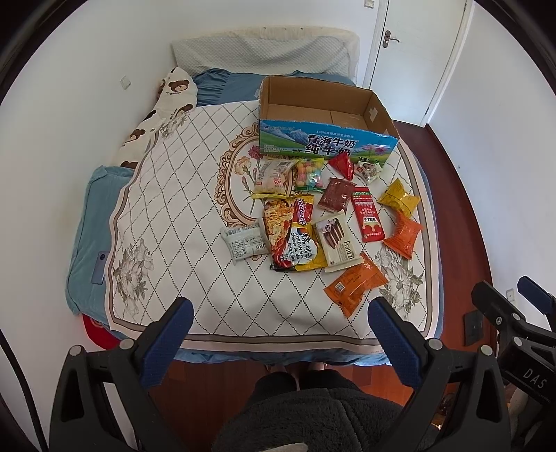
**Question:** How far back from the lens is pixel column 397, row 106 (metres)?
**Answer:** The camera is 1.490 metres from pixel column 397, row 106.

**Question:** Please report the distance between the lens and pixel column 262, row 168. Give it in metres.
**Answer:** I'd say 0.410 metres.

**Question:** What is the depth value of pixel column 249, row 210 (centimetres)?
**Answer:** 40.6 centimetres, roughly.

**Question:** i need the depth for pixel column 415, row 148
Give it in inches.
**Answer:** It's 58.4 inches away.

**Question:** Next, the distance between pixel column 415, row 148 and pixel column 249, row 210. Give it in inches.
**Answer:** I'd say 71.9 inches.

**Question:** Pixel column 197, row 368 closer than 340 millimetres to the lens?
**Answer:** No.

